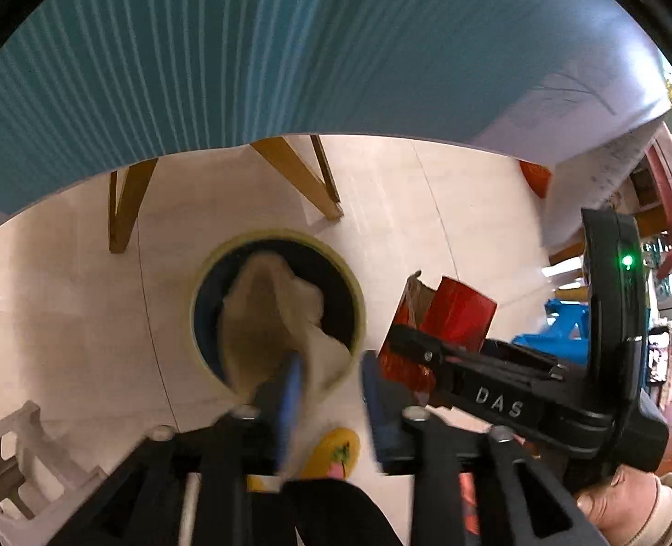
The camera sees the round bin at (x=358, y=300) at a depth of 36.6 centimetres.
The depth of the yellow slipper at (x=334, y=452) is 50.4 centimetres.
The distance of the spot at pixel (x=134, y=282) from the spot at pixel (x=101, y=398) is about 28.3 centimetres.
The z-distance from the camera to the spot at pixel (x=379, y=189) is 70.4 centimetres.
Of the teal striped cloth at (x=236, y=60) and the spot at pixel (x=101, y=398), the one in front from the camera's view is the teal striped cloth at (x=236, y=60).
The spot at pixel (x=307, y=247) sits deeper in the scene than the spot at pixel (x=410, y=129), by 27.3 centimetres.
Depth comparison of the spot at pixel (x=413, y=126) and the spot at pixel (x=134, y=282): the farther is the spot at pixel (x=134, y=282).
